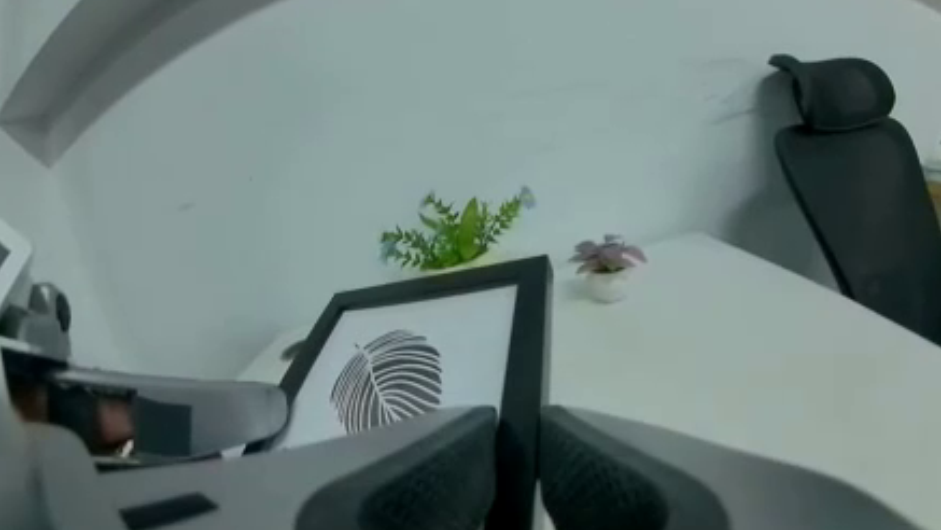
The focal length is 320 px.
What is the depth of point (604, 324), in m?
0.369
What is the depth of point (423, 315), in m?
0.157
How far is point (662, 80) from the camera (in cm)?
51.4
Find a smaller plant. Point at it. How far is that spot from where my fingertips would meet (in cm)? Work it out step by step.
Where the fingertips would meet: pixel (494, 398), depth ≈ 10.7 cm
Smaller plant: pixel (614, 255), depth ≈ 38.4 cm
Ahead = object depth - fingertip depth = 38.4 - 10.7 = 27.7 cm
Right of the fingertips ≈ 12.9 cm
Down from the fingertips ≈ -4.2 cm
Straight-line distance = √(ahead² + right² + down²) = √(27.7² + 12.9² + (-4.2)²) = 30.8 cm
